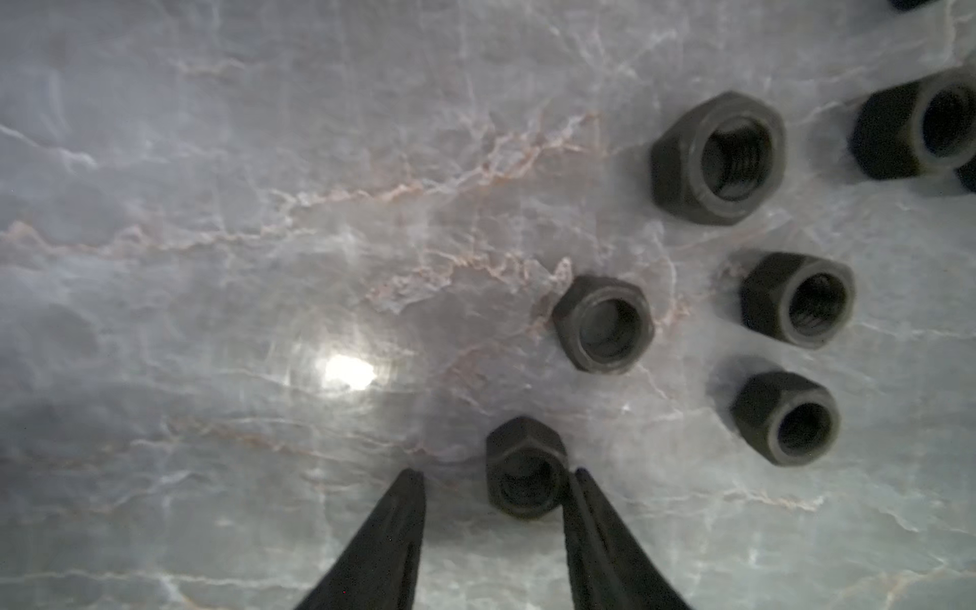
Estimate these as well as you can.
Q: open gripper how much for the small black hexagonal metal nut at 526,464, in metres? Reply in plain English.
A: To grasp the small black hexagonal metal nut at 526,464, the gripper must open about 0.021 m.
